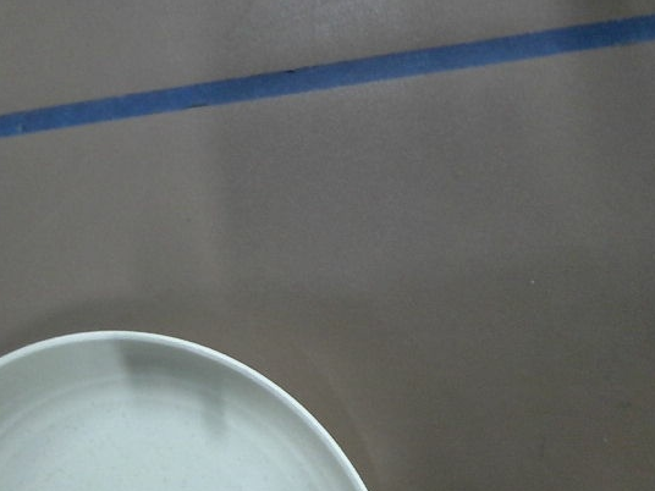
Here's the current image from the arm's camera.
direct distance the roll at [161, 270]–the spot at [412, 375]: No roll visible.
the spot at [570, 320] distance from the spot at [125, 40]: 20.9 cm.
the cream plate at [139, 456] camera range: 21.8 cm.
